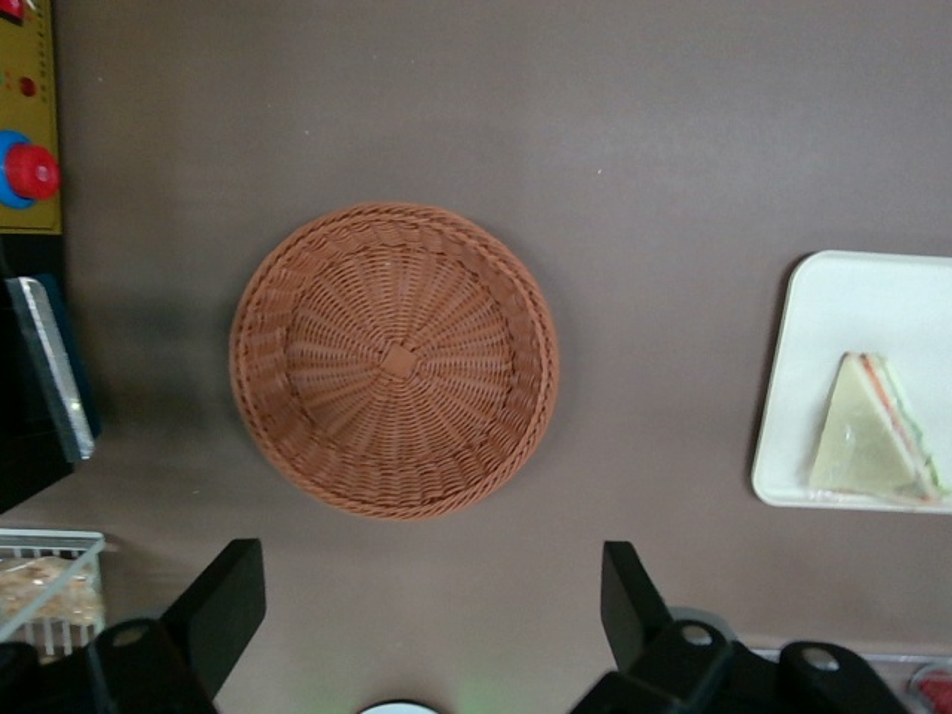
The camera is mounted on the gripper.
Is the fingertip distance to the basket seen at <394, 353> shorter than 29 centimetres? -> No
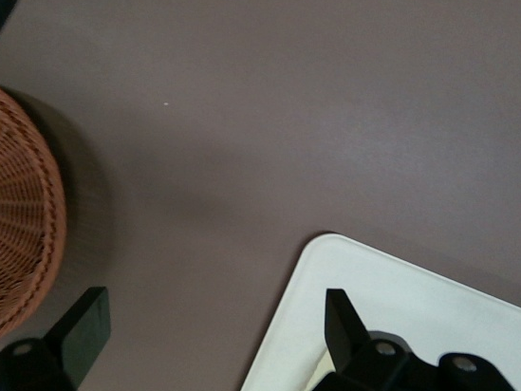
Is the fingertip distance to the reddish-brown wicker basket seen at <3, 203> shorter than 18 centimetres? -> No
